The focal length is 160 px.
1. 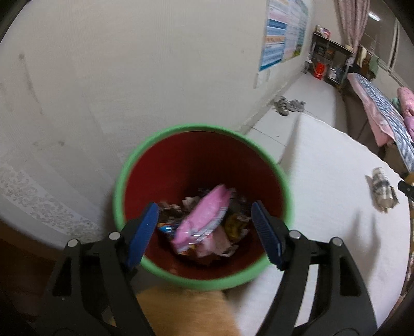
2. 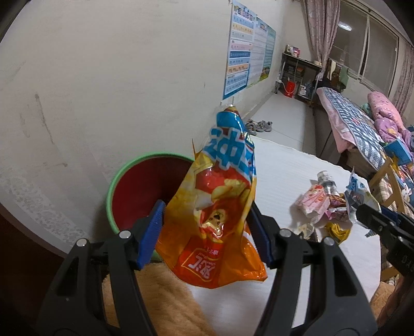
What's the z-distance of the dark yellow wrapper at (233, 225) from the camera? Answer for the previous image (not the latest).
12.1 in.
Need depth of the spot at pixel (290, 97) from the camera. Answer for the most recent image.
88.8 in.
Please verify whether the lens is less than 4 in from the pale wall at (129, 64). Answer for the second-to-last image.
Nope.
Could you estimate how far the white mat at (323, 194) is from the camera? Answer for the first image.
8.5 in.
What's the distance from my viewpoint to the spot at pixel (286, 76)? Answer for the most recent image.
85.2 in.
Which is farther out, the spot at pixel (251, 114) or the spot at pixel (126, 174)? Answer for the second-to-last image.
The spot at pixel (251, 114).
